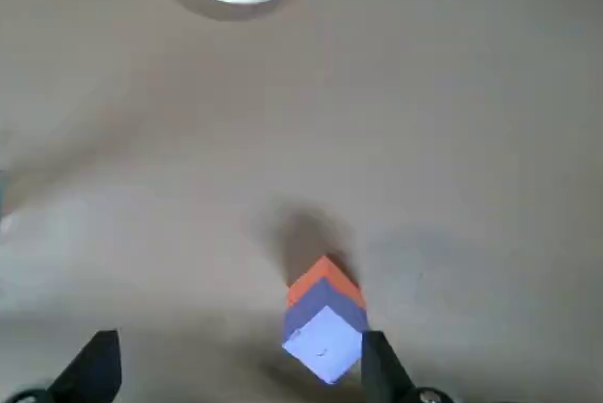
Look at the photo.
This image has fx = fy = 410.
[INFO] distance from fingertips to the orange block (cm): 30
